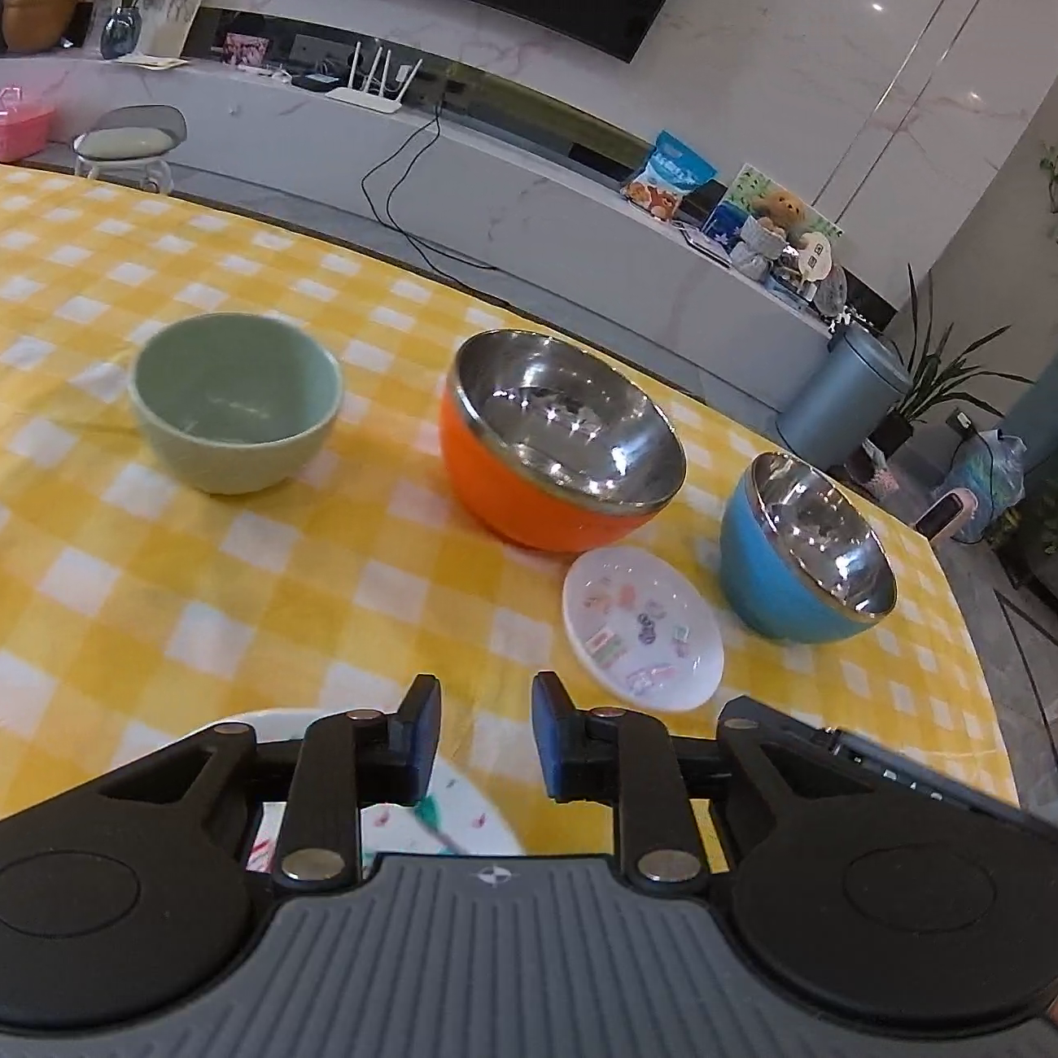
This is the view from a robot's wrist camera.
### Hey, which is nearer the camera, the small white plate at (641, 626) or the painted white plate at (451, 820)? Tell me briefly.
Should be the painted white plate.

### How wide must the gripper open to fit around the small white plate at (641, 626)? Answer in a sentence.
I'd estimate 9.4 cm.

### Which is nearer to us in this shot, the matte sage-green bowl at (234, 398) or the orange bowl at (555, 449)? Tell me briefly.
The matte sage-green bowl, I think.

### Next, the distance between the orange bowl at (555, 449) and the matte sage-green bowl at (234, 398). Tell me briefly.
Estimated: 16.3 cm.

